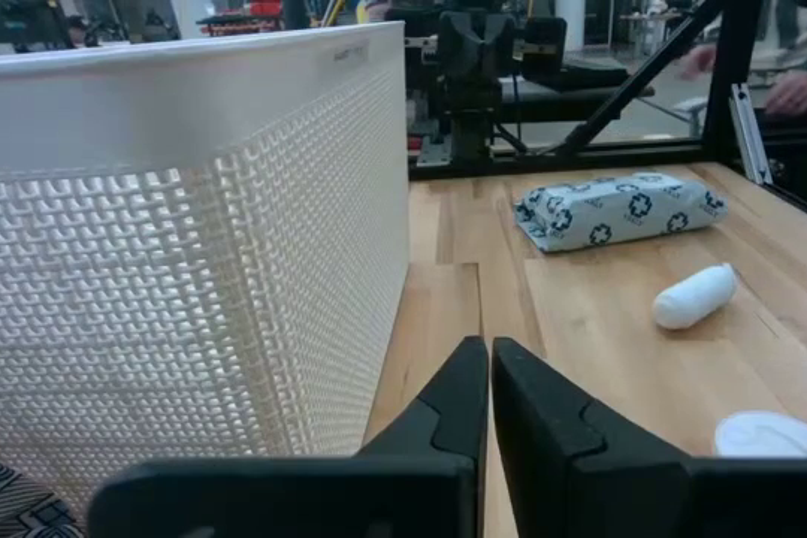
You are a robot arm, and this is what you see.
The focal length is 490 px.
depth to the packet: 19 inches
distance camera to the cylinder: 14 inches
